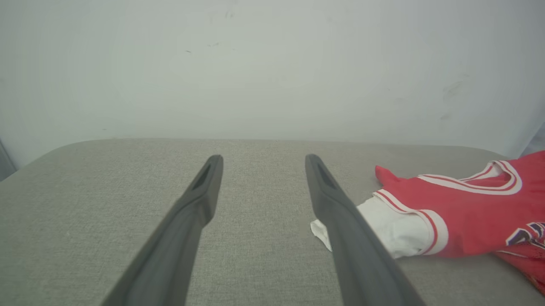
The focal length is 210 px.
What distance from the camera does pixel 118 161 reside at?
1.139ft

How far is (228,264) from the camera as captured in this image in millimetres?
204

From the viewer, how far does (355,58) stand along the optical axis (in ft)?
1.917

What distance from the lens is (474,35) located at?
58.5 centimetres

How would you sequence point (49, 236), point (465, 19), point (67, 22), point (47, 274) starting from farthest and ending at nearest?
point (465, 19) > point (67, 22) > point (49, 236) > point (47, 274)

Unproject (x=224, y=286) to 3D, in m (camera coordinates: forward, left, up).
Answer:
(0.187, 0.043, -0.127)

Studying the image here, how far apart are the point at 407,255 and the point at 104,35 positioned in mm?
740

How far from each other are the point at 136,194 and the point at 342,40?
58.9 cm

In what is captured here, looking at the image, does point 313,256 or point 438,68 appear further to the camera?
point 438,68

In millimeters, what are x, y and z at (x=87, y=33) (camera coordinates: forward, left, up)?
(487, 452, 282)

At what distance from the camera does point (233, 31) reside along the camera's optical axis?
52.1 centimetres

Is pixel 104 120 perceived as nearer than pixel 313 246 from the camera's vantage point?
No

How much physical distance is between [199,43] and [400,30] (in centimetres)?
54.9

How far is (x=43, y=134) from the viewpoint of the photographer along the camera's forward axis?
1.944 feet

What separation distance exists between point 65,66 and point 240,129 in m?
0.489

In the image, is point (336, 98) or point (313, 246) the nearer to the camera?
point (313, 246)

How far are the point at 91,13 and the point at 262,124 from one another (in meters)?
0.506

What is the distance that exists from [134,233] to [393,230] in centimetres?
28.7

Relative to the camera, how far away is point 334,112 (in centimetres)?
65.8

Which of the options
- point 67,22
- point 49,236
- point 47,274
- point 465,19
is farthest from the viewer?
point 465,19

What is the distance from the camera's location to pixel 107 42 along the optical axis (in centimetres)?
50.1

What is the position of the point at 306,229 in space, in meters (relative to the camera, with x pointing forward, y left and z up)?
(0.246, -0.042, -0.098)

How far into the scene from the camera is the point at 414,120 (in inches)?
27.72
